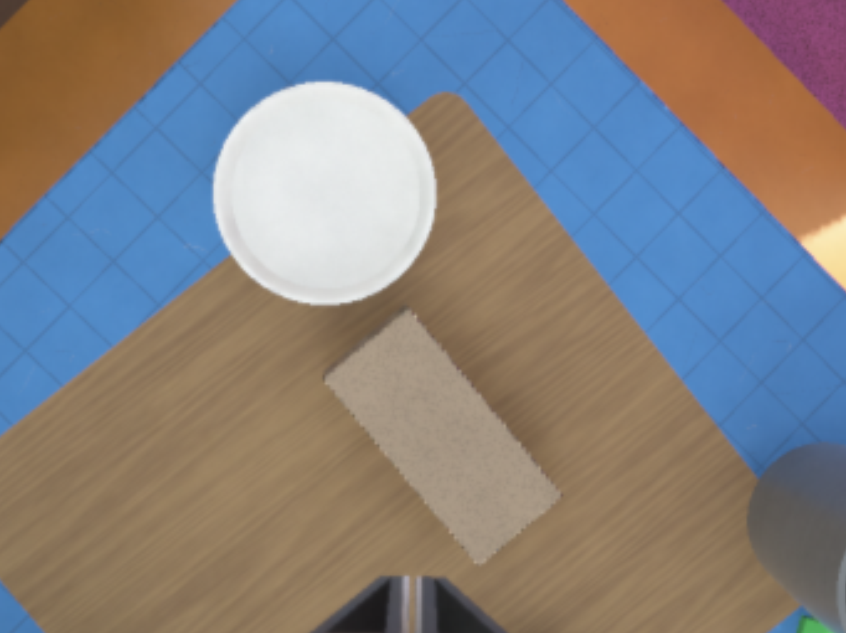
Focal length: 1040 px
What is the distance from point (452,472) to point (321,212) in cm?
12.3
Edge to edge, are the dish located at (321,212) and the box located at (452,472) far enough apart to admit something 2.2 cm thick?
No
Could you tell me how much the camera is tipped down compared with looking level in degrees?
84
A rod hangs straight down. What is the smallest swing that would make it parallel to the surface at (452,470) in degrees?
90
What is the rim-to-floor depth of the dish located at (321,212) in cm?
1.7
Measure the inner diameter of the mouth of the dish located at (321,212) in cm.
8.8
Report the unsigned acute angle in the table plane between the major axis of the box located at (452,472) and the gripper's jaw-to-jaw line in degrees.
49
